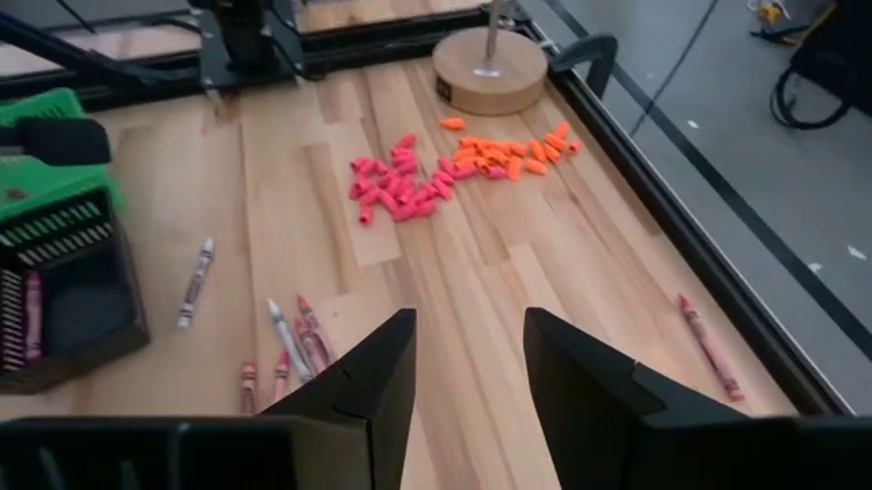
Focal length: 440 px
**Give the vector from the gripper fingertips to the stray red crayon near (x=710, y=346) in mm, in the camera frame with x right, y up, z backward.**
(217, -61, -249)

